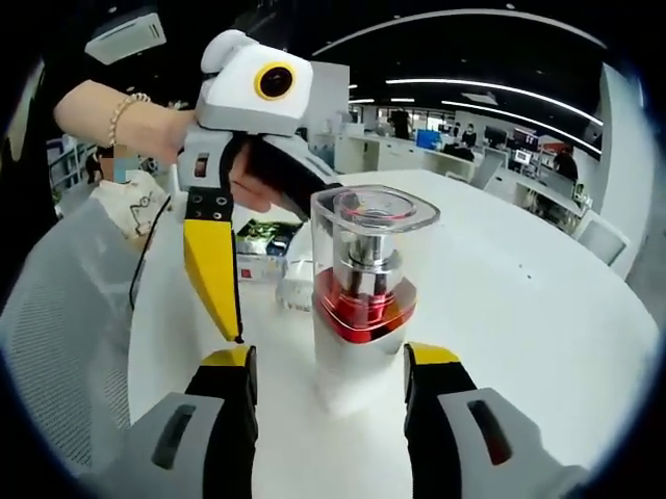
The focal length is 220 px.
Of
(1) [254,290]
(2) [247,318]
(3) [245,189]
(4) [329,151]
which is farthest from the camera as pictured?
(4) [329,151]

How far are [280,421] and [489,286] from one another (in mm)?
329

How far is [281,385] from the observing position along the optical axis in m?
0.168

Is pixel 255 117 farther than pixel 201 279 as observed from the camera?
Yes

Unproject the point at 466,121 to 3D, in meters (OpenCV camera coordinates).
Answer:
(3.688, -3.498, 4.323)

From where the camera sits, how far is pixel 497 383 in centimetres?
14.5

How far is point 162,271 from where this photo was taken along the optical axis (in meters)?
0.300

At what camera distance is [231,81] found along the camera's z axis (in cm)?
9.6

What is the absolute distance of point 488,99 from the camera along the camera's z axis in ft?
11.647

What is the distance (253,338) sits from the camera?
21.1 cm

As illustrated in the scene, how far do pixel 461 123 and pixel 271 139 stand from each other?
6.512m

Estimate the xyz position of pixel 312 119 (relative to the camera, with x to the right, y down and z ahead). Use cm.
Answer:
(-34.5, -268.6, 391.1)

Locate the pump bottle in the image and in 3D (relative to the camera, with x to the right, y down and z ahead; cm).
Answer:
(366, 296), at (1.3, 1.7, 7.8)

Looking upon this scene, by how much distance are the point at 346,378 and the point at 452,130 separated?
6.339 meters

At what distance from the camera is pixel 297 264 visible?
278mm

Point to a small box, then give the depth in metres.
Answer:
[255,241], 0.374 metres

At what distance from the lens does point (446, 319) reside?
9.02 inches

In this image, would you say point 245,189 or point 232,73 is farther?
point 245,189

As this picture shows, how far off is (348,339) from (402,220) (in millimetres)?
49
